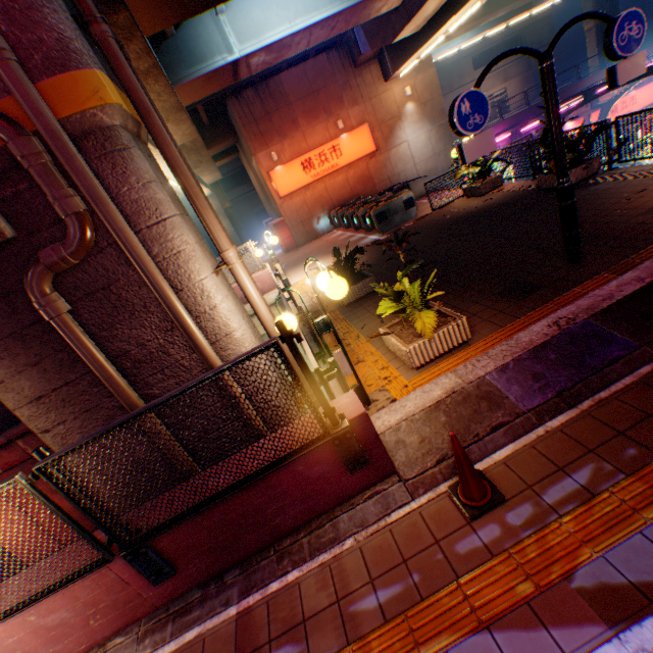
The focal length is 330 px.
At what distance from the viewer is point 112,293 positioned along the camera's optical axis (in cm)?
389

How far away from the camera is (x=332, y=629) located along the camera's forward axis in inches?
110

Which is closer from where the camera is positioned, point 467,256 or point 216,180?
point 467,256

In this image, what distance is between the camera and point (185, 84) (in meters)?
11.1

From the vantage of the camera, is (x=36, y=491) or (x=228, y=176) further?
(x=228, y=176)

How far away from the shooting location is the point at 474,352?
4.77 m

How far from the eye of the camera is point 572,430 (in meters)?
3.37

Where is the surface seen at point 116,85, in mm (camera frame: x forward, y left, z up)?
(3840, 2466, 2838)

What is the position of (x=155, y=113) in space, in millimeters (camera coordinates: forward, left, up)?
(3848, 2014, 2507)

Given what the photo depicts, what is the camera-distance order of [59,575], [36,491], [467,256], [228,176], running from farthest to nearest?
[228,176] → [467,256] → [59,575] → [36,491]

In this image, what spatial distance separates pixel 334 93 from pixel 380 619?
22741mm

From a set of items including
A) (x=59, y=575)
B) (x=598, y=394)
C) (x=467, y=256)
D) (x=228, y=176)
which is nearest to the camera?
(x=59, y=575)

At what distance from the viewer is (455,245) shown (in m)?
9.02

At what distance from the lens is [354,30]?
16.9 metres

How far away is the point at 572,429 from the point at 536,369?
0.85 m

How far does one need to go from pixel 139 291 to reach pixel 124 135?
67.6 inches

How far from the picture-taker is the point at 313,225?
2094 cm

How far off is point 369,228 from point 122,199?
43.2ft

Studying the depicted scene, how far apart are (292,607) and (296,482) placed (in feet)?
3.49

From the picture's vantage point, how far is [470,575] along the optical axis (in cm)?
268

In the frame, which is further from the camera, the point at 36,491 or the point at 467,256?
the point at 467,256

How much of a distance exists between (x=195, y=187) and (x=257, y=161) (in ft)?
56.0

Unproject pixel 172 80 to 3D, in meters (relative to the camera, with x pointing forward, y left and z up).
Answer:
(10.98, 5.16, 8.28)
